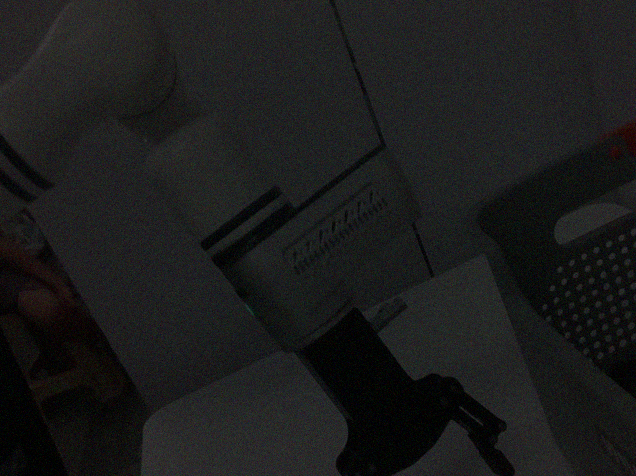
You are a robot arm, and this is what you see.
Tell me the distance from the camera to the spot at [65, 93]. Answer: About 396 millimetres
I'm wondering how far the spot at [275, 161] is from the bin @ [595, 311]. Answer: About 390 millimetres
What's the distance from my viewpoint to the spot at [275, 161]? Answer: About 782 millimetres
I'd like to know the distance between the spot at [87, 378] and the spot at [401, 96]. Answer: About 1868 millimetres
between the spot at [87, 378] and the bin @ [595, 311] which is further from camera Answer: The spot at [87, 378]
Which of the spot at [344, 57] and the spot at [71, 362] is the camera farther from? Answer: The spot at [71, 362]
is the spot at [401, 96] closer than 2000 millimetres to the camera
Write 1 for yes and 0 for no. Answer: 1
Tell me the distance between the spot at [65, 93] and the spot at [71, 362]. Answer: About 2226 millimetres
